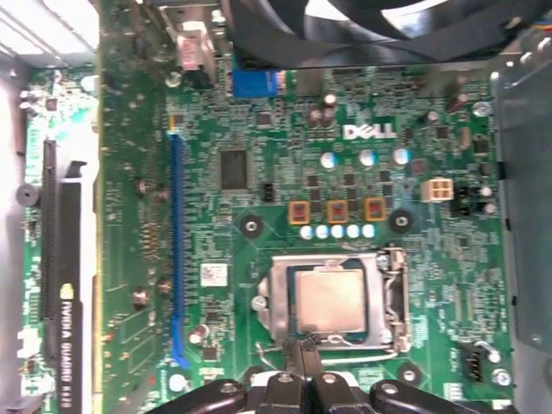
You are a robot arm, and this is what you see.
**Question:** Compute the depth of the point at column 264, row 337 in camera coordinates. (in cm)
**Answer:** 16.9 centimeters from the camera.

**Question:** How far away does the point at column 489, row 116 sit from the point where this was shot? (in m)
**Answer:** Close to 0.173 meters.

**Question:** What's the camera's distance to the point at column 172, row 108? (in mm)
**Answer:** About 179 millimeters from the camera.

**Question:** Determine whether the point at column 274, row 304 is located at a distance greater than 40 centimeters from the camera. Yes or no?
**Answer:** No

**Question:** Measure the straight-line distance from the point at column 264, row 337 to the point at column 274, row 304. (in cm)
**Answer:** Somewhere around 1.8 centimeters.

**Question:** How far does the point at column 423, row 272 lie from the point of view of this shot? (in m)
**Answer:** Roughly 0.169 meters from the viewpoint.

